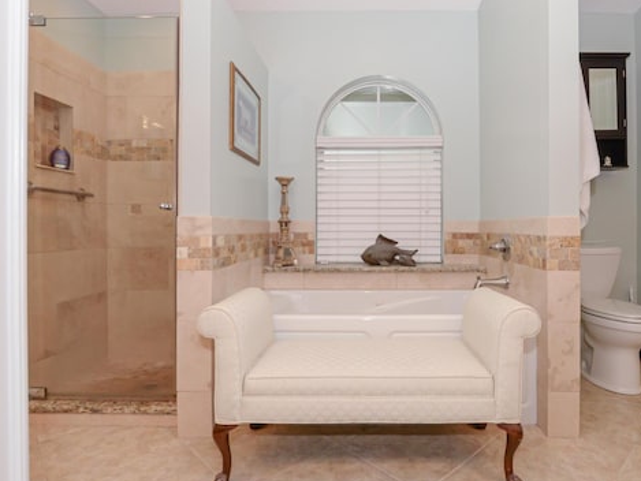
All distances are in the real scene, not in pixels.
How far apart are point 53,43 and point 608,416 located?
3.81 meters

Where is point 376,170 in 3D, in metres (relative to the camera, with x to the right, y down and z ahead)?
(0.46, -0.57, 2.94)

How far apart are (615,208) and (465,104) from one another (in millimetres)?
1423

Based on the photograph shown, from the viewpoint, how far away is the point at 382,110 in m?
2.93

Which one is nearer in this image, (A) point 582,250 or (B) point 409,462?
(B) point 409,462

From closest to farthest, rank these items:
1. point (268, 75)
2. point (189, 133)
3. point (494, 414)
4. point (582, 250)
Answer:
point (494, 414) < point (189, 133) < point (582, 250) < point (268, 75)

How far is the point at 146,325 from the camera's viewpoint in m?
2.63

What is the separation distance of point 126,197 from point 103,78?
31.1 inches

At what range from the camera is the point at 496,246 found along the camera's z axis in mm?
2140

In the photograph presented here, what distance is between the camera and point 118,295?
267 cm

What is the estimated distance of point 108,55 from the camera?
2.55 meters

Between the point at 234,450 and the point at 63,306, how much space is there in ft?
4.95

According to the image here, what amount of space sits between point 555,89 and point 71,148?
112 inches

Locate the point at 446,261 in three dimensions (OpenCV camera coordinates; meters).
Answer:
(0.98, 0.16, 2.81)

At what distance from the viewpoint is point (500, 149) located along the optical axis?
227cm

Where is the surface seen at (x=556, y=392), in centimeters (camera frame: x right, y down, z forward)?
(113, 72, 169)

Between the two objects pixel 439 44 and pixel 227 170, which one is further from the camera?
pixel 439 44

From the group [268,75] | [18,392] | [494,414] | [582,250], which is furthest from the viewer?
[268,75]

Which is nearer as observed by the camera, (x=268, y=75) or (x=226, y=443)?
(x=226, y=443)

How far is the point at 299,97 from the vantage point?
9.53ft

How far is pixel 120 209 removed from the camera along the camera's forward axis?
2648 millimetres

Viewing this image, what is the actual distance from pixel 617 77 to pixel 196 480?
3.50 metres

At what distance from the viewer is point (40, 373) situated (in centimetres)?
235
